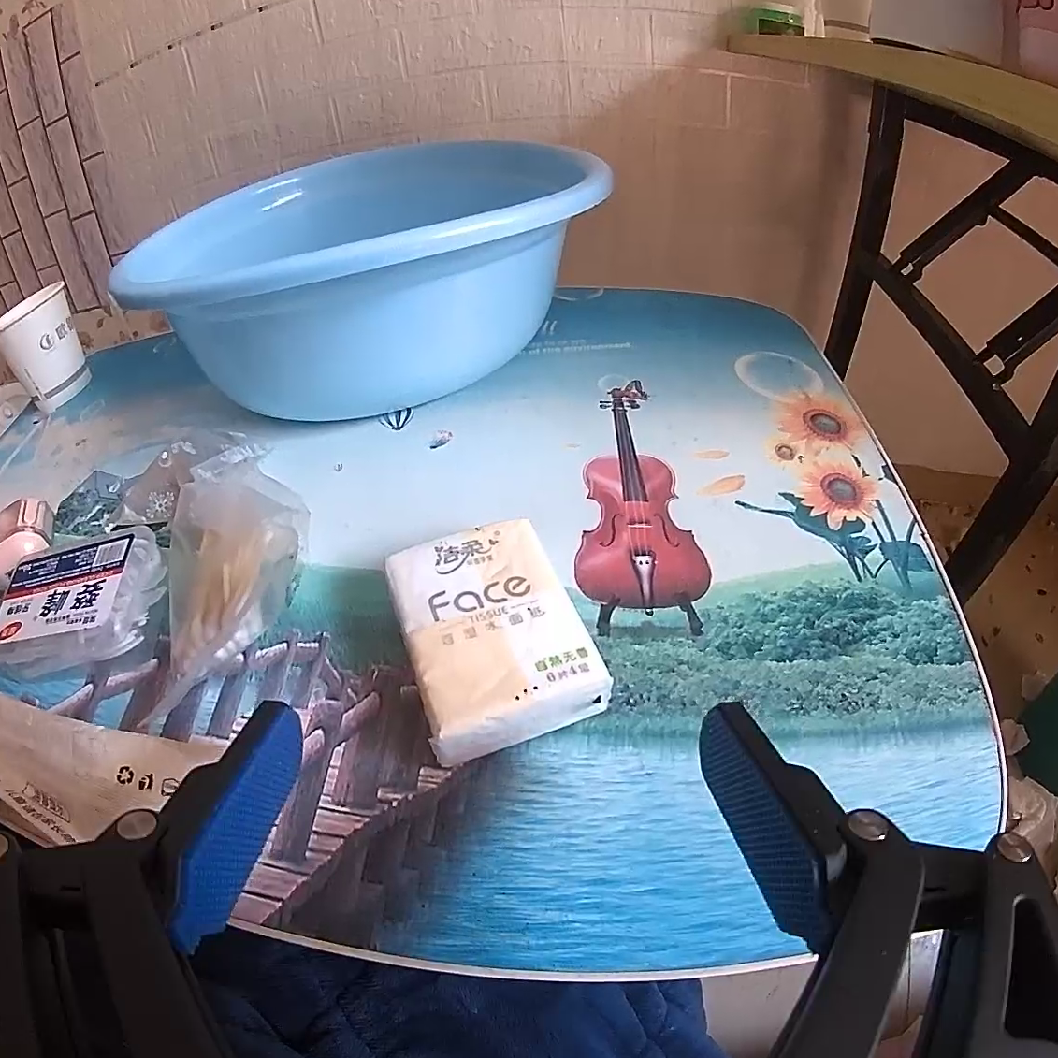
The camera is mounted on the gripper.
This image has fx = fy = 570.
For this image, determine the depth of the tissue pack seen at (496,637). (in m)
about 0.148 metres
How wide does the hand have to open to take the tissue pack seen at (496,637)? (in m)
about 0.046 metres
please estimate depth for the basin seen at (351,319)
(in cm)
about 19.5 centimetres
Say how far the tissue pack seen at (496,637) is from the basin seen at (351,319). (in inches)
about 5.1 inches
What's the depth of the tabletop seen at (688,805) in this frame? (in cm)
about 13.4 centimetres
